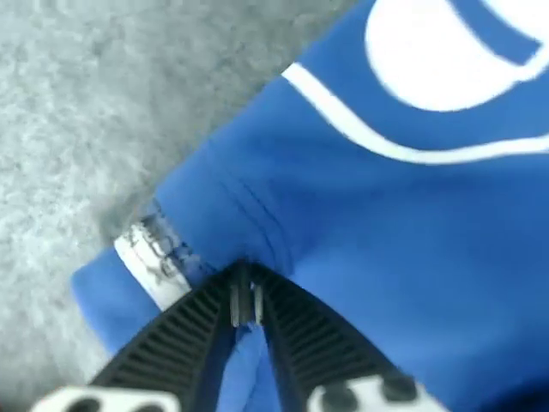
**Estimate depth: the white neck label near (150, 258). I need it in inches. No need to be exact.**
4 in.

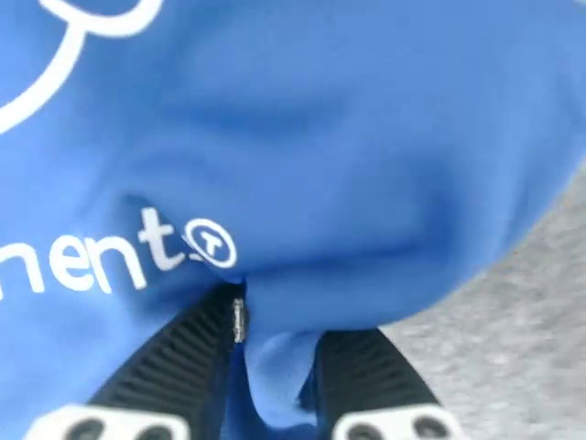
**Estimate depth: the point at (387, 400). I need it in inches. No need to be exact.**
3 in.

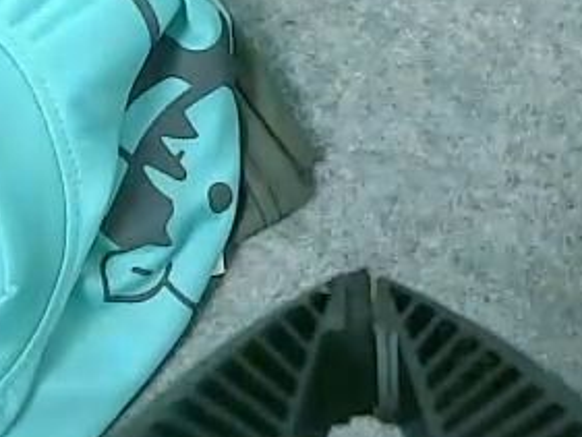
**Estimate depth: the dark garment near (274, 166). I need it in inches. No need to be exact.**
13 in.

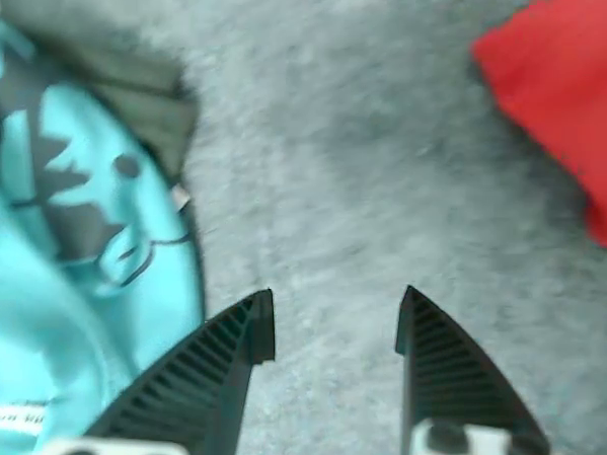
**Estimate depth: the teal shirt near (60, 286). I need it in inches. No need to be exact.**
6 in.

